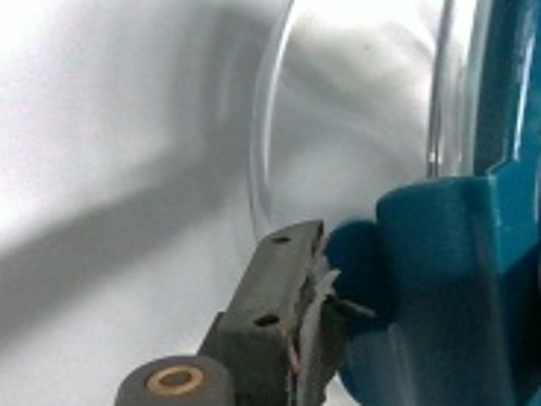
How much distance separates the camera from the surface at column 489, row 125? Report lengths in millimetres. 92 millimetres from the camera.
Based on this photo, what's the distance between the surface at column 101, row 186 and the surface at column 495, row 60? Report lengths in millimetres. Estimated: 93 millimetres.
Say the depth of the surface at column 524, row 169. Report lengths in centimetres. 9.0 centimetres.
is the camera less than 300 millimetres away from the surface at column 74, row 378 yes
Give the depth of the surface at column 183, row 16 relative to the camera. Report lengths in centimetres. Roughly 18.5 centimetres from the viewpoint.
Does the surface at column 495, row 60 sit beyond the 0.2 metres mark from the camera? no
